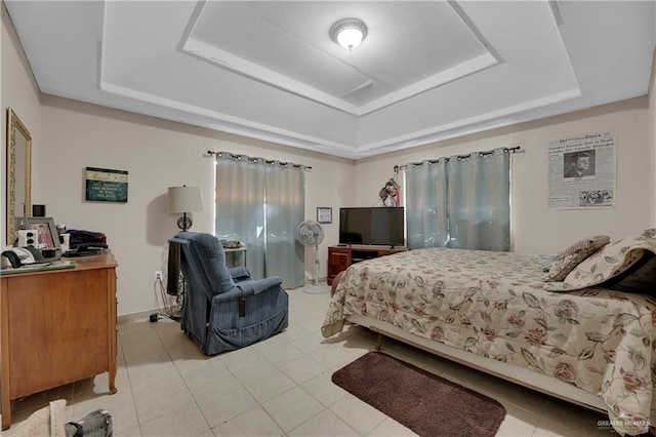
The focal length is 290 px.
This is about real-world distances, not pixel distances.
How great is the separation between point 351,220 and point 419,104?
6.81 ft

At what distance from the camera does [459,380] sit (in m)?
2.08

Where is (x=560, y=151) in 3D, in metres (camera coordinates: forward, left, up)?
(3.33, -2.63, 0.76)

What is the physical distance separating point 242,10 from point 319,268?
3.73 m

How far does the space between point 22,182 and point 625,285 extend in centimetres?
381

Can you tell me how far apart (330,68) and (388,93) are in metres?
0.91

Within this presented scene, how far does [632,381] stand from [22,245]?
3.36m

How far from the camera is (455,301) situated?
2021 millimetres

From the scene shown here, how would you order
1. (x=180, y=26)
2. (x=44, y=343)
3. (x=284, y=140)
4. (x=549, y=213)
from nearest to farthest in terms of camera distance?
(x=44, y=343) < (x=180, y=26) < (x=549, y=213) < (x=284, y=140)

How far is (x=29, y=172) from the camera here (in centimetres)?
222

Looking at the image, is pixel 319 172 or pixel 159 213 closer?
pixel 159 213

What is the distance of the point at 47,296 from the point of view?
1655 millimetres

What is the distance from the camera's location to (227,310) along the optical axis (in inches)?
96.3

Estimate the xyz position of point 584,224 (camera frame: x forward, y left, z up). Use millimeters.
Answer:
(3174, -2769, -61)

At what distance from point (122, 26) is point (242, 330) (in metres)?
2.47

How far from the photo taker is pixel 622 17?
5.98 ft

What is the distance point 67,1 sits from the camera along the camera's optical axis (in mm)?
1666

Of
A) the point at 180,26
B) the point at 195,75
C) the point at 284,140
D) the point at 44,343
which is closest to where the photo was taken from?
the point at 44,343

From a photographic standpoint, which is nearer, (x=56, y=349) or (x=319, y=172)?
(x=56, y=349)

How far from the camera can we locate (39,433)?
598mm

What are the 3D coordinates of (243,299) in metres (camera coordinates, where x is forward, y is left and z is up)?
(2.51, 0.72, -0.69)

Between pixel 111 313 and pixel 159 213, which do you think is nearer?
pixel 111 313

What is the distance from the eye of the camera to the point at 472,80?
9.80 ft
